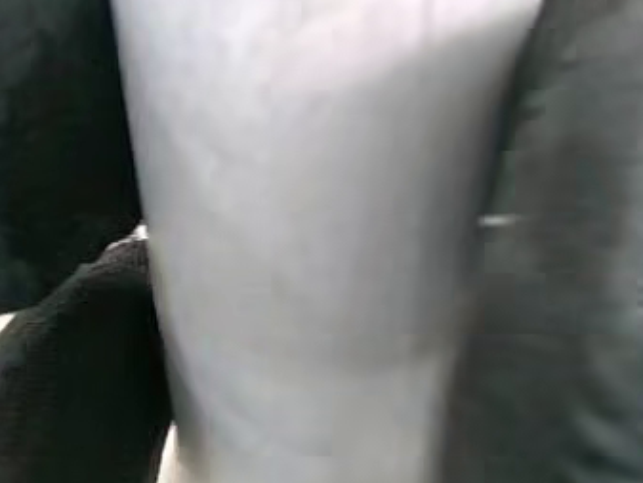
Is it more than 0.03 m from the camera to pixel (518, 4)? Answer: yep
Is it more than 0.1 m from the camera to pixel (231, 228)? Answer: nope
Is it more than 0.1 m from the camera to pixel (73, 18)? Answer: nope
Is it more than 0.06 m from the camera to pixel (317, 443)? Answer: yep
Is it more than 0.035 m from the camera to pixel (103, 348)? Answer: yep
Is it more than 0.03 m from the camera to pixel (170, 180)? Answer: yep
